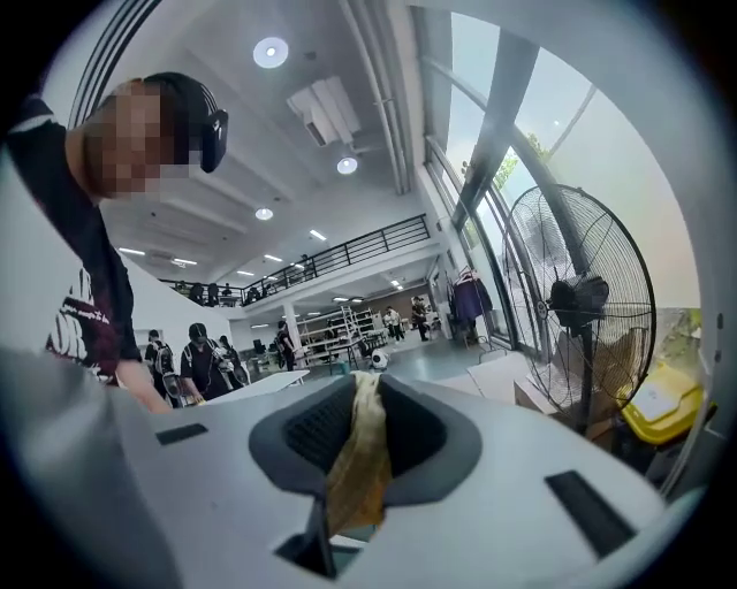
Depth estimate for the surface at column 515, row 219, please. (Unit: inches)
59.7in
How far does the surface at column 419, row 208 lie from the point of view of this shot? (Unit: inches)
190.5in
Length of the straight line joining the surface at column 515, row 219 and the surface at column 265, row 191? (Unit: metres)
6.002m
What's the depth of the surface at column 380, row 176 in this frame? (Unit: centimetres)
467.3cm
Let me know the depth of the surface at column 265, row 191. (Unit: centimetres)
441.5cm
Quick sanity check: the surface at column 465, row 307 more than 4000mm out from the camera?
No
